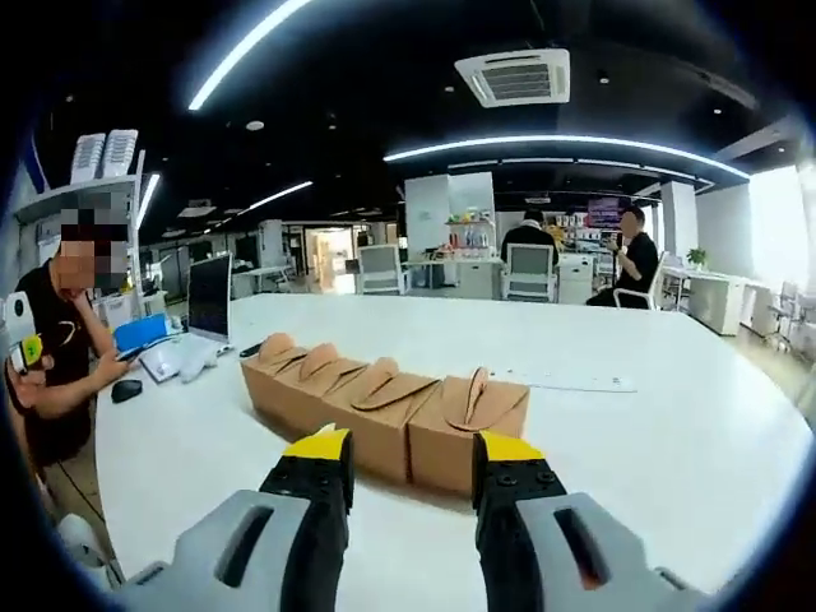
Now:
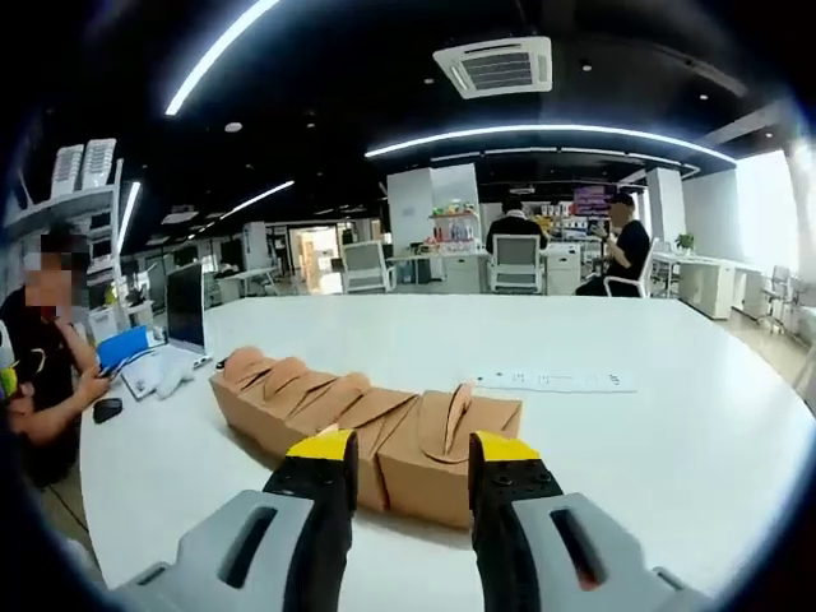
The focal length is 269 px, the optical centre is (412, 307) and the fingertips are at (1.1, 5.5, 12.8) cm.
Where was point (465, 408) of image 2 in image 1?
[482, 389]
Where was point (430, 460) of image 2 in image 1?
[454, 430]
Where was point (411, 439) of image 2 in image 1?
[436, 413]
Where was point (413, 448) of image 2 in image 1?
[439, 420]
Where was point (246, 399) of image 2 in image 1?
[282, 381]
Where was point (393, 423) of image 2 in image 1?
[420, 401]
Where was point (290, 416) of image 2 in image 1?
[324, 395]
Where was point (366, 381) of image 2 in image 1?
[396, 366]
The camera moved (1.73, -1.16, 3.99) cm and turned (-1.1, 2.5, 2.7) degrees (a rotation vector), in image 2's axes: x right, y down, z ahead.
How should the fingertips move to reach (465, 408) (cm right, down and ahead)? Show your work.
Match in image 1: (482, 389)
Lens distortion: small
With the camera's turn undone = (482, 389) rotated by (1.1, -2.5, -2.7) degrees = (473, 380)
Shift in y = 380 - 408 = -28 px
Pixels from centre = 380 - 307 = 73 px
Depth = (focal length * move down - pixels from centre * move ahead) / shift = (269 * (-1.16) - 73 * 3.99) / (-28) = (-312.04 - 291.27) / (-28) = -603.31 / (-28) = 21.5 cm
Right of the camera ~ 4.5 cm
Down from the camera ~ 8.6 cm
From the fingertips = (right, down, depth) - fingertips = (4.5, 8.6, 21.5) - (1.1, 5.5, 12.8) = (3.4, 3.1, 8.7) cm
Would closing now pinch that exact spot? no
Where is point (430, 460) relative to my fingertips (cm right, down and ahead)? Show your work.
Match in image 1: (454, 430)
Lens distortion: too large to triangulate
Depth ~ 16.5 cm
Right of the camera ~ 1.2 cm
Down from the camera ~ 10.6 cm
From the fingertips = (right, down, depth) - fingertips = (1.2, 10.6, 16.5) - (1.1, 5.5, 12.8) = (0.1, 5.1, 3.7) cm
Would closing now pinch that exact spot? no
